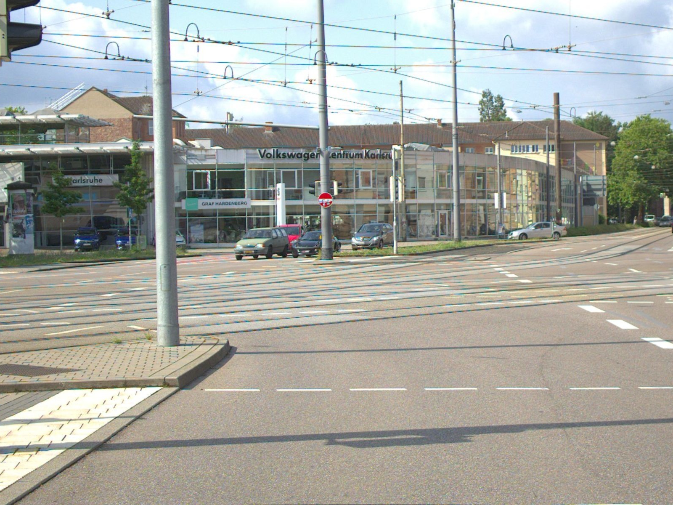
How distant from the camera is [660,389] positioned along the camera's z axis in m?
14.1

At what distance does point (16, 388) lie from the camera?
43.7 feet

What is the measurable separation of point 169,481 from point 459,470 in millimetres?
1864

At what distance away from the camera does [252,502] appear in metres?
8.19

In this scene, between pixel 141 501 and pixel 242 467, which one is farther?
pixel 242 467

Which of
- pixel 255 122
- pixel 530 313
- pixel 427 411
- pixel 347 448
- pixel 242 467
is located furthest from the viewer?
pixel 255 122

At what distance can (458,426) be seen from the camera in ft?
36.9

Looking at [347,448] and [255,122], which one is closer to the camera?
[347,448]

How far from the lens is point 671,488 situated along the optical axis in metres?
8.52

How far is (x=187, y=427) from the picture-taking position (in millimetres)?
10995

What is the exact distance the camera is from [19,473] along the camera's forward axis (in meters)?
8.95

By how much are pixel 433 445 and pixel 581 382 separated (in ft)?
15.7

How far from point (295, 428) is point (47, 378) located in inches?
139

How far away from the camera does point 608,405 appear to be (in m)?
12.8

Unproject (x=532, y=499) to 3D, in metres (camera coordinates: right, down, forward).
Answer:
(1.11, 1.40, 8.20)

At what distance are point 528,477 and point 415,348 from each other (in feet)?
30.8

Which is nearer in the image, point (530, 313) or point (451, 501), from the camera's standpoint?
point (451, 501)

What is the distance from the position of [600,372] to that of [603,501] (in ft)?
25.2

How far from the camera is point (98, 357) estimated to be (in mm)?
15650

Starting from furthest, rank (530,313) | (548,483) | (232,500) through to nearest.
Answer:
(530,313) → (548,483) → (232,500)

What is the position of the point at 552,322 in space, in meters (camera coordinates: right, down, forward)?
(3.33, 1.07, 22.22)

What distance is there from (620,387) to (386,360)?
11.5 feet

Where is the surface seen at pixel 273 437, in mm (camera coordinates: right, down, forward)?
(-460, 1351, 10587)
